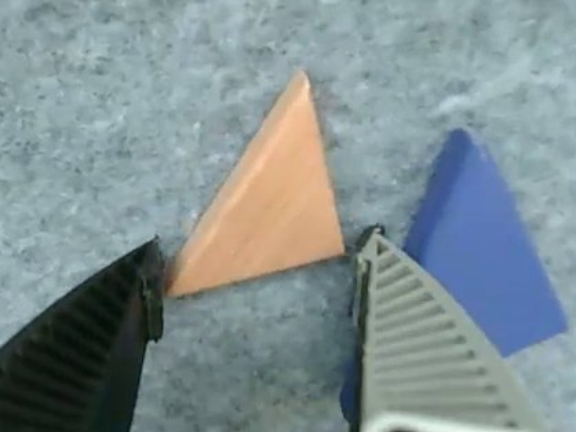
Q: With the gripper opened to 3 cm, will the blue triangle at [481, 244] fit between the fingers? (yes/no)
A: Yes
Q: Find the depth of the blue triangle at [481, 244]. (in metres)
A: Around 0.103 m
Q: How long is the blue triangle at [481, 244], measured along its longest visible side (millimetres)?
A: Around 35 mm
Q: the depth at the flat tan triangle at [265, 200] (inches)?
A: Around 4.2 in
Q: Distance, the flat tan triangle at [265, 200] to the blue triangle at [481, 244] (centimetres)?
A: Around 3.6 cm
